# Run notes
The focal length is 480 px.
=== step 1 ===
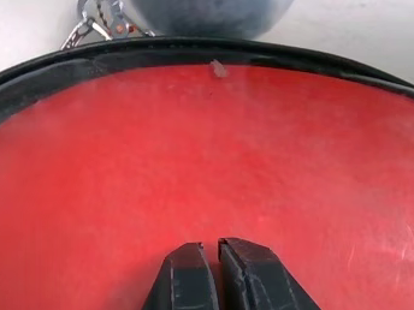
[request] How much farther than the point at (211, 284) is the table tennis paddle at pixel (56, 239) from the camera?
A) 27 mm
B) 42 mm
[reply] A)
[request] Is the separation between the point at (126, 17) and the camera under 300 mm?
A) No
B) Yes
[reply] B)
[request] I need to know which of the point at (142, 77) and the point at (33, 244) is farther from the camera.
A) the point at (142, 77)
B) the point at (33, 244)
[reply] A)
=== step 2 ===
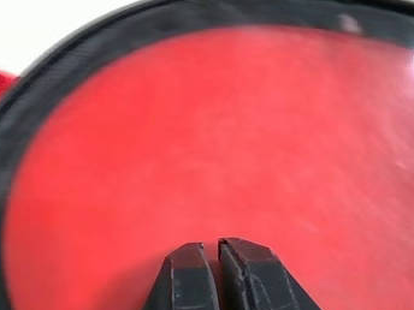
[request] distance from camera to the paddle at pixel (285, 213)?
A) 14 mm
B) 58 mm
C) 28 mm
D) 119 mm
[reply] D)
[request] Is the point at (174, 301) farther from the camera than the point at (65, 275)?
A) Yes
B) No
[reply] B)
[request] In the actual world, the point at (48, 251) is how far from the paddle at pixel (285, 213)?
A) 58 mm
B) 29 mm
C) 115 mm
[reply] A)
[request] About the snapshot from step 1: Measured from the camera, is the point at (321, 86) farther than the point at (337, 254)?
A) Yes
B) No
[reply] A)
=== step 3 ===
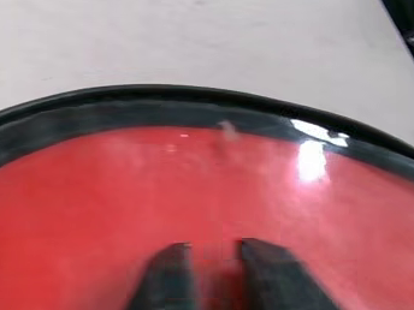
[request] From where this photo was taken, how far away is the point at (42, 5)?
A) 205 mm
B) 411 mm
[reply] A)
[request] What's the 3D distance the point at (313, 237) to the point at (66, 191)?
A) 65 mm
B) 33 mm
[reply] A)
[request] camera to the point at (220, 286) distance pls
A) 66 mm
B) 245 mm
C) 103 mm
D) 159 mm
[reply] C)
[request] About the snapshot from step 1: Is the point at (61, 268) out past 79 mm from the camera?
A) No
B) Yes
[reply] B)
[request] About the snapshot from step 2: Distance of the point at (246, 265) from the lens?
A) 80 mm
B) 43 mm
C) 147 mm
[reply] A)
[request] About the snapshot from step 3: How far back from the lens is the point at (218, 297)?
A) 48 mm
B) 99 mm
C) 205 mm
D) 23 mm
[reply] B)
